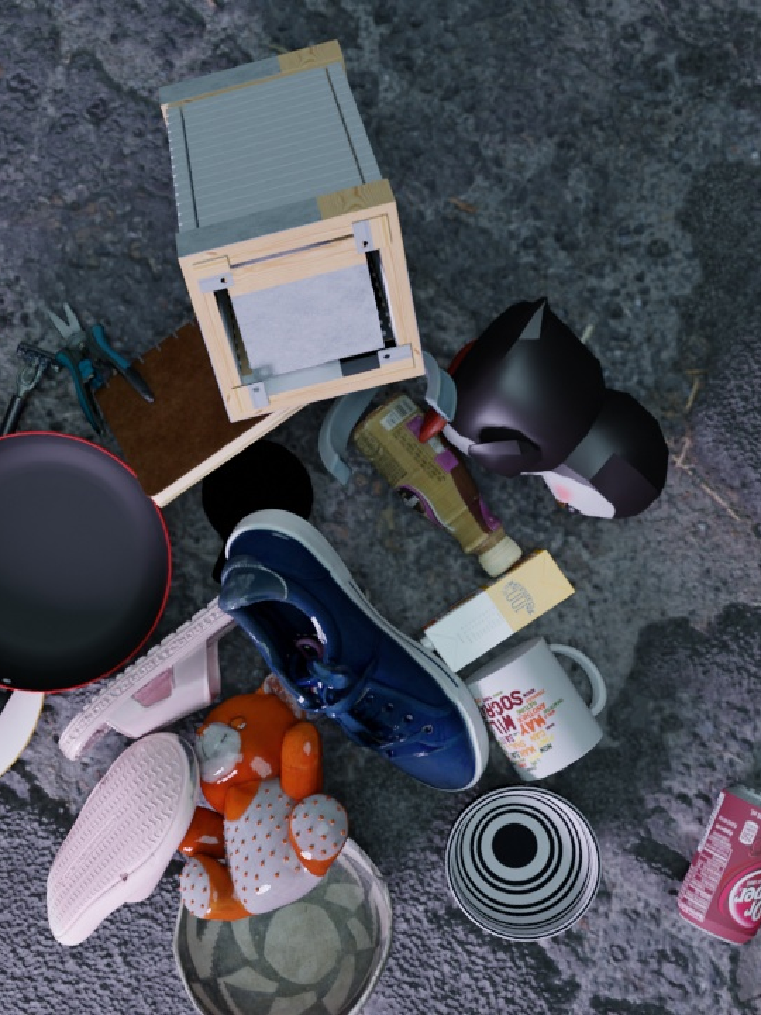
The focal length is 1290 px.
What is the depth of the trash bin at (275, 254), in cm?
95.8
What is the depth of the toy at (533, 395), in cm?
100.5
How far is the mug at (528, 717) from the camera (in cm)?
104.0
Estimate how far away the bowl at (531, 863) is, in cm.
103.7
